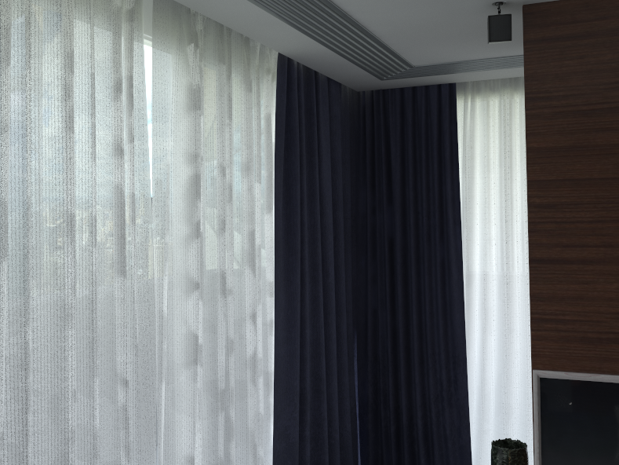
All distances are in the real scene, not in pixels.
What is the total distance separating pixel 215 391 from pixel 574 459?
1.35m

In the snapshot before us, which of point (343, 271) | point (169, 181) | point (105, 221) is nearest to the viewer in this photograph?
point (105, 221)

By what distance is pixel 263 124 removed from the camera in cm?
320

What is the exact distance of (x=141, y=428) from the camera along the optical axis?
2350 millimetres

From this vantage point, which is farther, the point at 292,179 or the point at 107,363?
the point at 292,179

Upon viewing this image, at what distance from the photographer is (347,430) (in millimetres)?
4054

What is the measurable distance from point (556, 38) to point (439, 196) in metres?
1.69

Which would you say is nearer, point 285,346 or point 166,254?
point 166,254

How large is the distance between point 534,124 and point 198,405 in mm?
1641

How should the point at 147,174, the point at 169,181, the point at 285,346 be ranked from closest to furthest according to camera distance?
the point at 147,174 → the point at 169,181 → the point at 285,346

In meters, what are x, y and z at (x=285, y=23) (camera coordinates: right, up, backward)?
(-0.09, 0.84, -2.75)

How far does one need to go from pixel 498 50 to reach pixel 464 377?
6.22 feet

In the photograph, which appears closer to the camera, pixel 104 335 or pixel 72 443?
pixel 72 443

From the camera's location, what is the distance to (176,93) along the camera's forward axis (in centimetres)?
258

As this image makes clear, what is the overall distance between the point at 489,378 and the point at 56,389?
2828 mm

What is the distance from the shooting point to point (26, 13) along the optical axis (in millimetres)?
1862

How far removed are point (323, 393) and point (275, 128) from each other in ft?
4.66

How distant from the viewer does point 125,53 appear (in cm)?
224

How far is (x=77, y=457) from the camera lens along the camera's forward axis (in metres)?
2.12

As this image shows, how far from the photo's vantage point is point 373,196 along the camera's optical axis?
4288 millimetres

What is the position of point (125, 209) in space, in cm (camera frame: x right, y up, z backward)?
(-58, 7, -220)

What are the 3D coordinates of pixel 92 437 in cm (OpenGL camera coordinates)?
(-65, -62, -212)

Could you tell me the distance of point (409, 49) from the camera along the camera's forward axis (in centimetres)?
320
